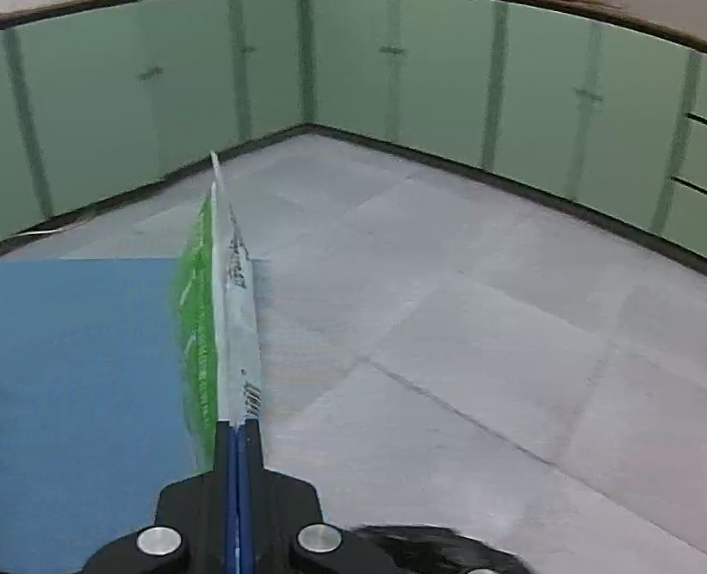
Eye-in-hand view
| green-and-white plastic bag (x, y) | (x=217, y=334) |
